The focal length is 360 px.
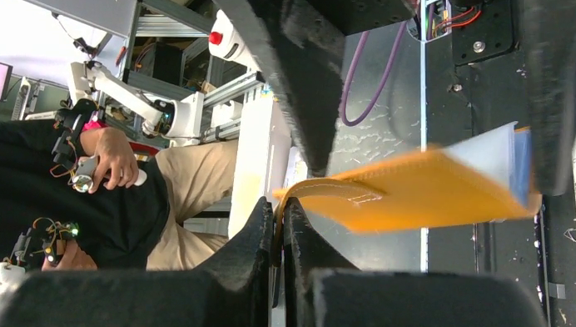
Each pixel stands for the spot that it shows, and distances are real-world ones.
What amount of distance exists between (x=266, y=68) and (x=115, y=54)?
2.483m

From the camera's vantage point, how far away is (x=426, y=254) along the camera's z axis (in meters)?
0.458

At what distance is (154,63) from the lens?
266.8 cm

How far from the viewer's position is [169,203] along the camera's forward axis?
948 mm

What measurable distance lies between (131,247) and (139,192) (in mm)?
136

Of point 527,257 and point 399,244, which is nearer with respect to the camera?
point 527,257

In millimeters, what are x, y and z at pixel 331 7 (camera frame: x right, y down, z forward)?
(21, -75, 173)

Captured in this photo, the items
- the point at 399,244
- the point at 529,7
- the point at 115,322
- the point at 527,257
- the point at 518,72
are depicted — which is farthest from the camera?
the point at 399,244

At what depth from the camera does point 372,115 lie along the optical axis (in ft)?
1.846

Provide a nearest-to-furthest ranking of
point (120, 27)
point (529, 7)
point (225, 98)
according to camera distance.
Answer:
point (529, 7)
point (225, 98)
point (120, 27)

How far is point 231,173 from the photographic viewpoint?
911mm

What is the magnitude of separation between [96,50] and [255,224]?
316.2 centimetres

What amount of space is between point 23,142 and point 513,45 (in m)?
0.945

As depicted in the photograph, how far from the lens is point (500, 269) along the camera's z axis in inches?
15.56

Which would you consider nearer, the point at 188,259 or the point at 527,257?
the point at 527,257

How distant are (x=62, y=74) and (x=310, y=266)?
337.8 cm

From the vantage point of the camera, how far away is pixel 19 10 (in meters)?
2.571

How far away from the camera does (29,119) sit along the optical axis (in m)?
0.828

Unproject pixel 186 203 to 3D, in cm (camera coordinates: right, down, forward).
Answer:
(-27.6, 10.9, 97.2)

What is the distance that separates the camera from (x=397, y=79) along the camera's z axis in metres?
0.540

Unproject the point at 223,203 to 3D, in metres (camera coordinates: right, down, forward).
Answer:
(-0.188, 0.114, 1.046)

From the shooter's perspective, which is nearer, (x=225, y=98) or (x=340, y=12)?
(x=340, y=12)

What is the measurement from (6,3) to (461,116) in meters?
3.261
